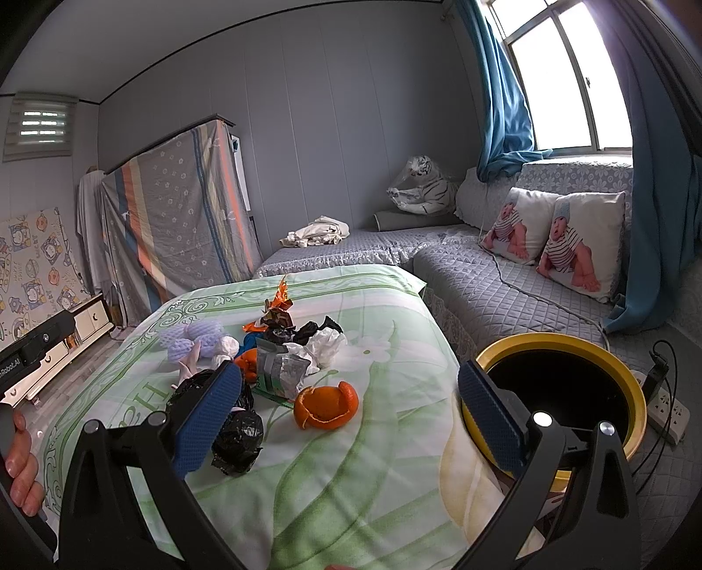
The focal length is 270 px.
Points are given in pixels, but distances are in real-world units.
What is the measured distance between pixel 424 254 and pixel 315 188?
136.2 cm

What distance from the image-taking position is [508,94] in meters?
1.328

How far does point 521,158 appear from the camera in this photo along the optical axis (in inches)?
50.78

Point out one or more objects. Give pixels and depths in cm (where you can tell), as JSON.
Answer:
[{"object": "bin", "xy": [632, 386]}, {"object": "bed", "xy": [395, 461], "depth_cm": 19.5}]

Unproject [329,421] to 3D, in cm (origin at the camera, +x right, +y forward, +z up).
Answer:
(-2.1, 23.2, -12.8)

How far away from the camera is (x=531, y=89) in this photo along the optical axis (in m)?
1.267

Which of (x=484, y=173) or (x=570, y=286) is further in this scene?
(x=484, y=173)

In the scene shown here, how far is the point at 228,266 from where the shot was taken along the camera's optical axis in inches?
77.06

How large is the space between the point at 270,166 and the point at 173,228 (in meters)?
1.013

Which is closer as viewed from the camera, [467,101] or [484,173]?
[484,173]

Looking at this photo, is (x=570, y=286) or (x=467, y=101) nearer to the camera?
(x=570, y=286)

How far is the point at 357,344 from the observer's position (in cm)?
38.5

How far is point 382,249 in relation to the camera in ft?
5.041

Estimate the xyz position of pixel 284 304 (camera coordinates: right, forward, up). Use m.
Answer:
(-0.109, 0.434, -0.031)

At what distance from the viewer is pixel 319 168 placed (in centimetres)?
220.2

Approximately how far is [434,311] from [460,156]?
1.826m

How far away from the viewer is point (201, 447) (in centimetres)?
6.5

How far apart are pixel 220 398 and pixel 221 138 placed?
2212 millimetres
